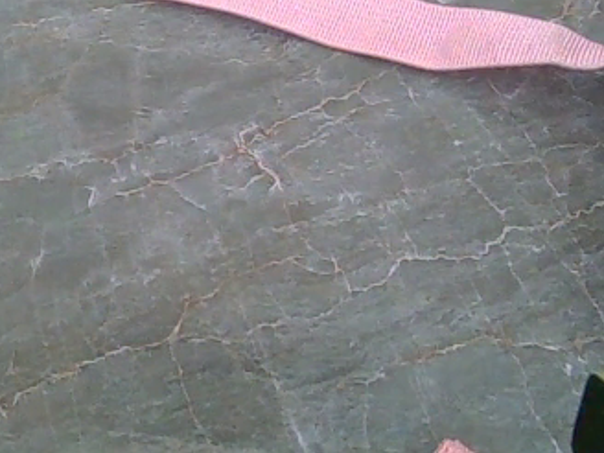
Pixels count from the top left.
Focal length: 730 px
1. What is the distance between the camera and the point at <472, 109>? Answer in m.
0.204
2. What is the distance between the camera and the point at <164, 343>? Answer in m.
0.167
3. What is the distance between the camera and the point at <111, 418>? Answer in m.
0.158
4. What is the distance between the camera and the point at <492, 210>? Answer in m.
0.188
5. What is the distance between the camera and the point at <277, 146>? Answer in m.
0.196
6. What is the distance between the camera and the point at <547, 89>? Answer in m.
0.209
